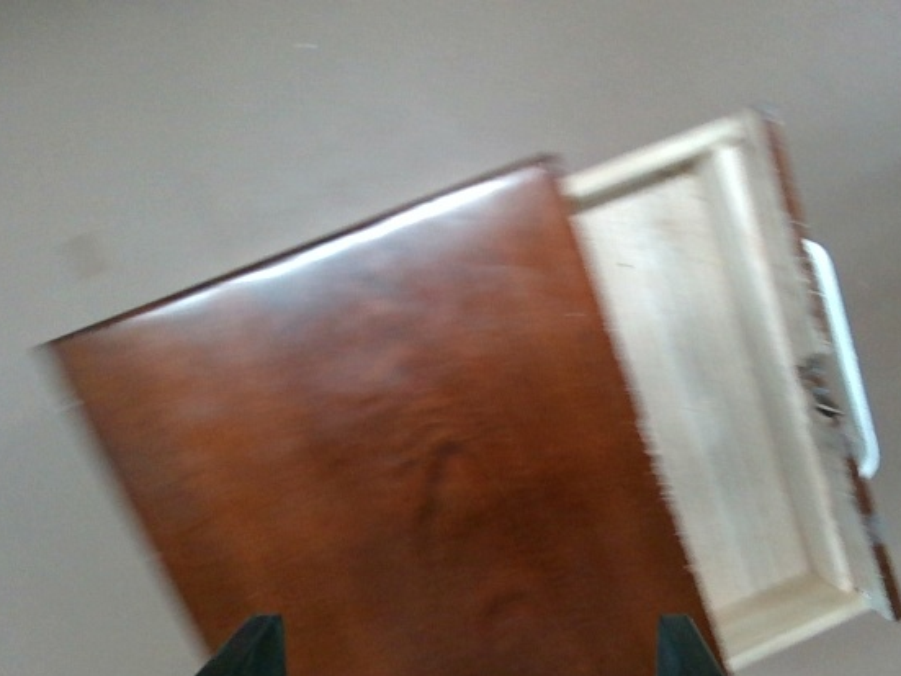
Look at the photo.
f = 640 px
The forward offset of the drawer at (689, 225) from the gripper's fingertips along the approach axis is 25.2 cm.
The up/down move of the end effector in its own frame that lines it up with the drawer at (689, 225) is 15.2 cm up.
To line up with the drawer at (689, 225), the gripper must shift right.
